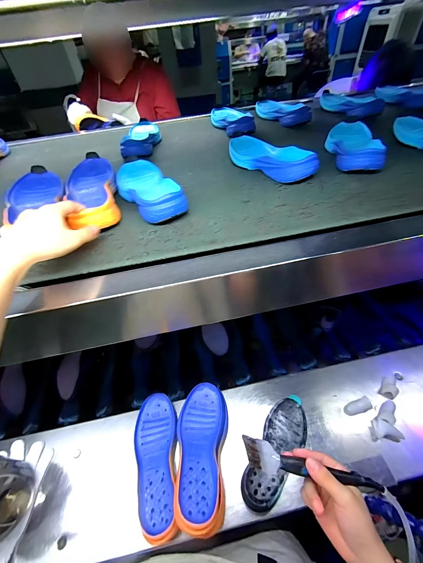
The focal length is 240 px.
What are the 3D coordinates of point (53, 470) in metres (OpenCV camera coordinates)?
(-0.326, 0.391, 0.499)

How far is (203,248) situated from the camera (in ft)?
1.109

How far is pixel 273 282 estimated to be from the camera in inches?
26.20

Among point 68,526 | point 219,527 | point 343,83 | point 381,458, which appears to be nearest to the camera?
point 219,527

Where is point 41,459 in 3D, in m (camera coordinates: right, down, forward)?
(-0.364, 0.382, 0.518)

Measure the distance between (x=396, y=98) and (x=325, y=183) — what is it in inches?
24.12

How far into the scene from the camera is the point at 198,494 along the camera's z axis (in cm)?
42.1

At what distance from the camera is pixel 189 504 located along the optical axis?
1.342 feet

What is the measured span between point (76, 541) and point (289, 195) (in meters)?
0.891

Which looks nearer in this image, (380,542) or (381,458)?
(380,542)

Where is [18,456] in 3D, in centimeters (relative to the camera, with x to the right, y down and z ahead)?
(-41.9, 38.1, 52.5)

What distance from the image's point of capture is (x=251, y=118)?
629 millimetres

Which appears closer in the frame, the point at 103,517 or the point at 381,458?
the point at 381,458

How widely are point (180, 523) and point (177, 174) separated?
2.062 feet

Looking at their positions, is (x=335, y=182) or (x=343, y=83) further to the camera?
(x=343, y=83)

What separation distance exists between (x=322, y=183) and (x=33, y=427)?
0.854m

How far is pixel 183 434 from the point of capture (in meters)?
0.494

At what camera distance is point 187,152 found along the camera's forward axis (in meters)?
0.607

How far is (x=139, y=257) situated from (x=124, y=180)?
0.711ft

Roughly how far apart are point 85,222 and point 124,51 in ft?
3.647

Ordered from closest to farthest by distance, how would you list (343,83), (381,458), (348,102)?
(381,458) → (348,102) → (343,83)

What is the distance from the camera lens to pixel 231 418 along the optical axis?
561 mm

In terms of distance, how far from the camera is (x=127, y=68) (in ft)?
3.477
